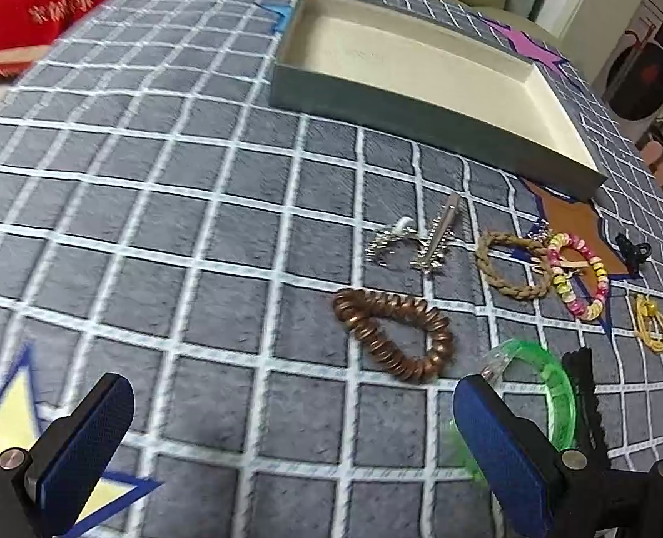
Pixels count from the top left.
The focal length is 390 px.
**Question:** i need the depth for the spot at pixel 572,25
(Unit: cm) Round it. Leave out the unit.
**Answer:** 98

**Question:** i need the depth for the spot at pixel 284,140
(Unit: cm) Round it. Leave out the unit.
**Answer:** 23

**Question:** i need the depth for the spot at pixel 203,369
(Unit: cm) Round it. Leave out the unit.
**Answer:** 15

